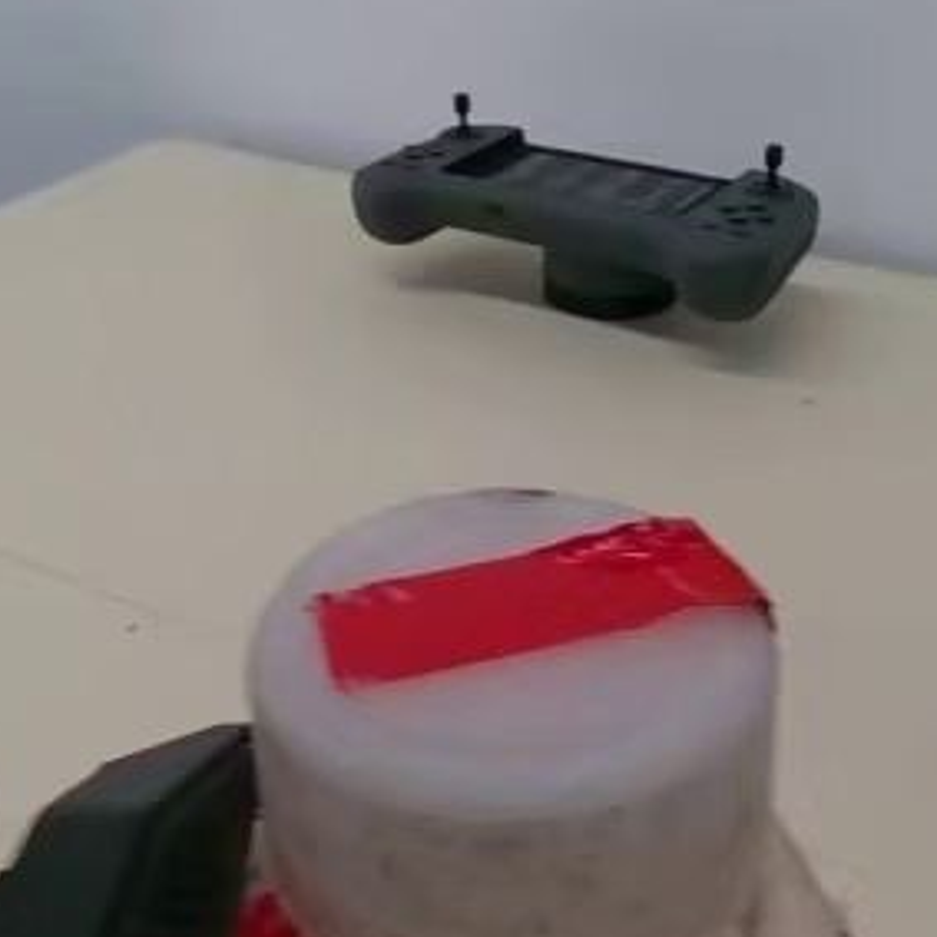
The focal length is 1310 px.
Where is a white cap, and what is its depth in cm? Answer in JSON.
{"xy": [514, 839], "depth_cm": 8.2}
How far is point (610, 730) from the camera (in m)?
0.084
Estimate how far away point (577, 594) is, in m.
0.093
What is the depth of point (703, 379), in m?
0.543
